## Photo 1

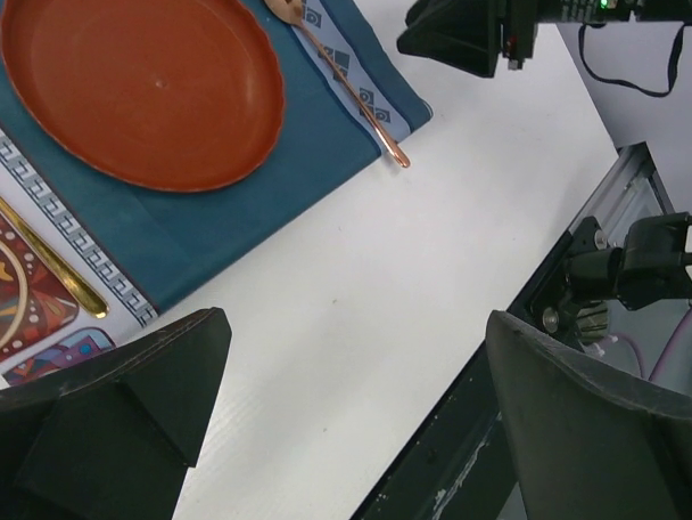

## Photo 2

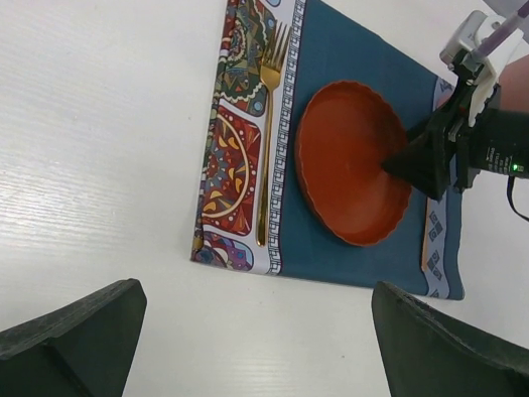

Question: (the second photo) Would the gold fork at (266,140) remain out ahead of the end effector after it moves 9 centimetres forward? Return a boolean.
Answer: True

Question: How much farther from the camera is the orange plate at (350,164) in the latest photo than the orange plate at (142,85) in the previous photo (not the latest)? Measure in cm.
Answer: 12.3 centimetres.

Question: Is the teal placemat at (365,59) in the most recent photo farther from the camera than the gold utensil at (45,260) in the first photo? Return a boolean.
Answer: True

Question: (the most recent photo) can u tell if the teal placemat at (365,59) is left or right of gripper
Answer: Right.

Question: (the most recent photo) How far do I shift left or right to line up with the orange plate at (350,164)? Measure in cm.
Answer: Right: 9.1 centimetres.

